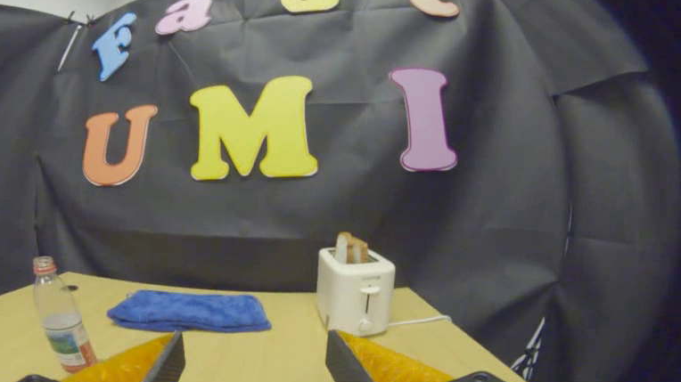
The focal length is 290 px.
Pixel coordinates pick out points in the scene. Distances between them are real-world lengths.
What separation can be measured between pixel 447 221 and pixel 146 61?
1.108 m

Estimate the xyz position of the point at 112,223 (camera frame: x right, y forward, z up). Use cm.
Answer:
(-69.9, 71.0, -9.5)

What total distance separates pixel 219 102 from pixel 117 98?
0.417 meters

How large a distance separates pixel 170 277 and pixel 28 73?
3.767 ft

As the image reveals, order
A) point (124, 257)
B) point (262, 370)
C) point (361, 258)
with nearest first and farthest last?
1. point (262, 370)
2. point (361, 258)
3. point (124, 257)

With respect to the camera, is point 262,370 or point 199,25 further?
point 199,25

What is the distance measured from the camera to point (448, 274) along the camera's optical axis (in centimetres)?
77.6

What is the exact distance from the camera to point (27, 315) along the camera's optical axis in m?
0.316

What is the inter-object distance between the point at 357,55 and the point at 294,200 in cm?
50.8

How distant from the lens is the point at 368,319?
50.9 cm

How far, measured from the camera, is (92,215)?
704 mm

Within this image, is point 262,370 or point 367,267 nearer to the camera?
point 262,370

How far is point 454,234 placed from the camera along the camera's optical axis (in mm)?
773

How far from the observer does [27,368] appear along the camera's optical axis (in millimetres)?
164

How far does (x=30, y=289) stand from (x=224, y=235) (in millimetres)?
690

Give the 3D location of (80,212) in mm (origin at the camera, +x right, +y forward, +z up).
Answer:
(-856, 700, -51)

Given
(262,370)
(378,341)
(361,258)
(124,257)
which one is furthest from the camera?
(124,257)

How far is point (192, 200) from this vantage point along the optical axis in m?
0.739

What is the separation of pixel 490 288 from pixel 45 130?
1675mm

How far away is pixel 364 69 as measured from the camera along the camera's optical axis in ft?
2.525

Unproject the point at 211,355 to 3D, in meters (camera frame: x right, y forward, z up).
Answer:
(-0.205, 0.398, -0.325)

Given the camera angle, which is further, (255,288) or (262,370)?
(255,288)

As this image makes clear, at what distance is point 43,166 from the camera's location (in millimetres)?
677
